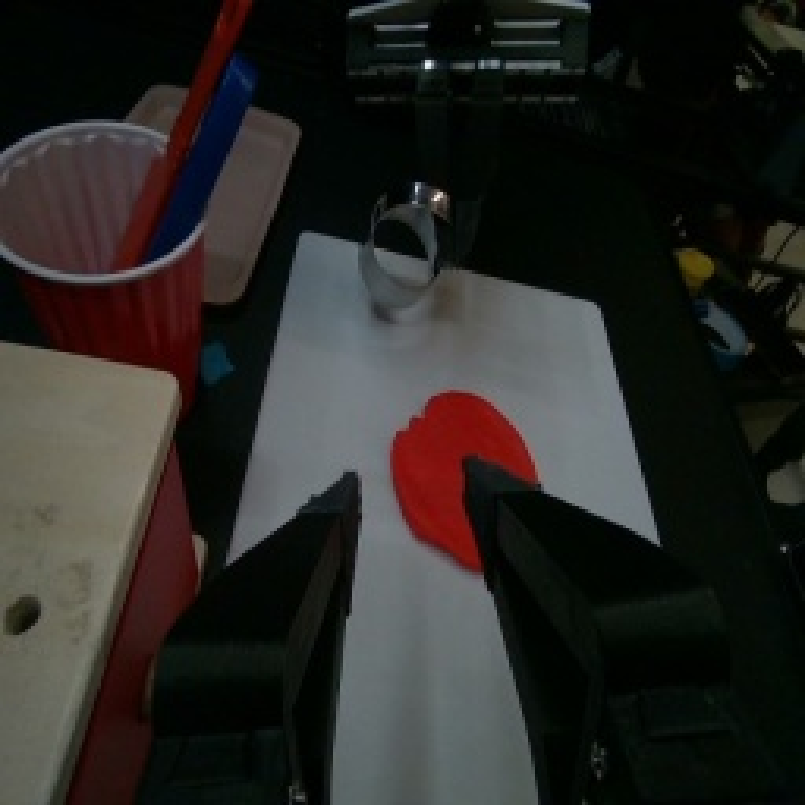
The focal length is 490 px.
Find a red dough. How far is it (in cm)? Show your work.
Pixel: (454, 426)
Edges: (416, 536), (496, 411)
Size in the image = √((496 - 416)² + (536 - 411)²) = 148 px
True size ≈ 9.4 cm
Depth = focal length · true size / size in the image = 490 · 9.4 / 148 = 31.1 cm
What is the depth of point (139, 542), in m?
0.156
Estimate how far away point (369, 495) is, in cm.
29.6
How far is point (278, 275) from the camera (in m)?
0.376
